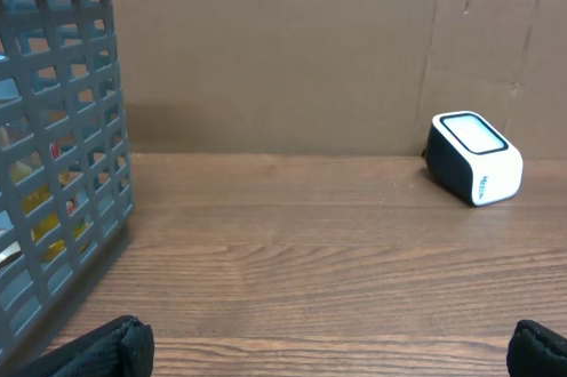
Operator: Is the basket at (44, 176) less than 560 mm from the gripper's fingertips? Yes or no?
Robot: yes
